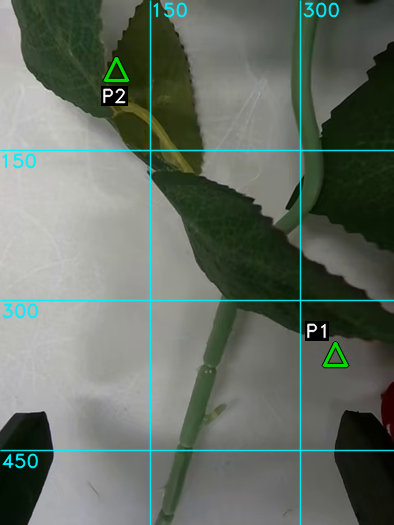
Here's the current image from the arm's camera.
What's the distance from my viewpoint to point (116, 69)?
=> About 9.1 cm
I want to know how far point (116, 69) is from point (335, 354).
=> About 11.4 cm
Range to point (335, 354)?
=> About 11.0 cm
